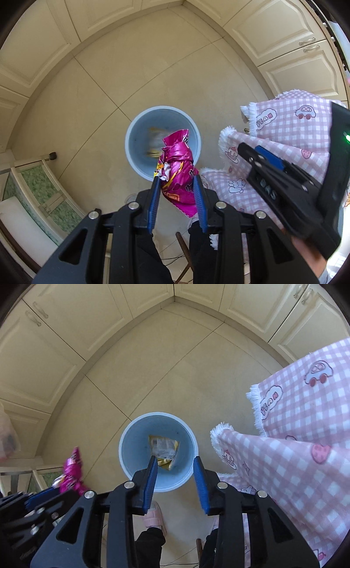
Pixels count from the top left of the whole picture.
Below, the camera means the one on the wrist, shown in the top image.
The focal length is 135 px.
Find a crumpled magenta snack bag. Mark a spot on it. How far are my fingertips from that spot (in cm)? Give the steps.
Where the fingertips would meet: at (176, 181), depth ≈ 13.1 cm
Crumpled magenta snack bag: at (178, 172), depth ≈ 11.6 cm
Forward = object depth − fingertip depth = 11.6 − 13.1 = -1.5 cm
Right of the fingertips ≈ 0.2 cm
Down from the fingertips ≈ -1.2 cm
Total distance = √(forward² + right² + down²) = √((-1.5)² + 0.2² + (-1.2)²) = 1.9 cm
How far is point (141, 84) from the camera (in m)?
0.625
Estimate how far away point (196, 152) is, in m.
0.452
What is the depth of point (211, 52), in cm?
73.3
